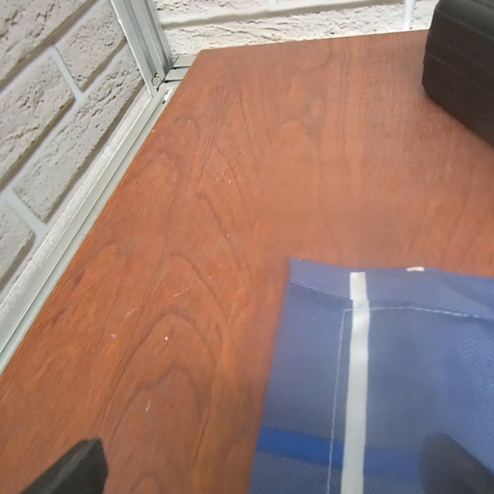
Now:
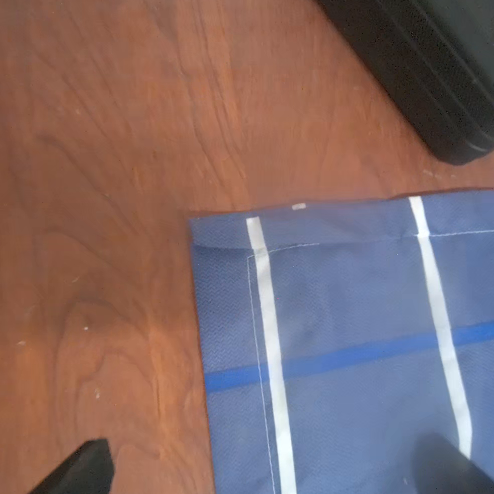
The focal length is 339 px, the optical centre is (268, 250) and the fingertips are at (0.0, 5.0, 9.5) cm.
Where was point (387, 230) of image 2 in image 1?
out of view
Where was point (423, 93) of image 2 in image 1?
out of view
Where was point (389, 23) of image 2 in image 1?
out of view
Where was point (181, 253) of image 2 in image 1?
[275, 292]
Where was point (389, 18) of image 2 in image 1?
out of view
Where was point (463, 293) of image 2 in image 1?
out of view
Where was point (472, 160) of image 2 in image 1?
out of view
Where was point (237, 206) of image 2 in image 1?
[344, 261]
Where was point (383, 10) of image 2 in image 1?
out of view
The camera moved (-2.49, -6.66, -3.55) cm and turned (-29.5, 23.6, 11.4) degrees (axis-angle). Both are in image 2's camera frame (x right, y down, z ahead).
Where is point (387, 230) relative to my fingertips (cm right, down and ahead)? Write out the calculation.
Match in image 1: out of view, so can't triangulate
Depth by eye ≈ 21.5 cm
Right of the camera = (x - centre x) * depth / focal length = (387 - 268) * 21.5 / 339 = 7.5 cm
Down from the camera = (y - centre y) * depth / focal length = (230 - 250) * 21.5 / 339 = -1.3 cm
From the fingertips = (right, down, depth) - fingertips = (7.5, -1.3, 21.5) - (0.0, 5.0, 9.5) = (7.5, -6.3, 12.0) cm
Between the fingers? no
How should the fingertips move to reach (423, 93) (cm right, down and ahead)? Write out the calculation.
Match in image 1: out of view, so can't triangulate
Depth by eye ≈ 19.9 cm
Right of the camera ≈ 9.2 cm
Down from the camera ≈ -8.7 cm
From the fingertips = (right, down, depth) - fingertips = (9.2, -8.7, 19.9) - (0.0, 5.0, 9.5) = (9.2, -13.7, 10.4) cm
Between the fingers? no
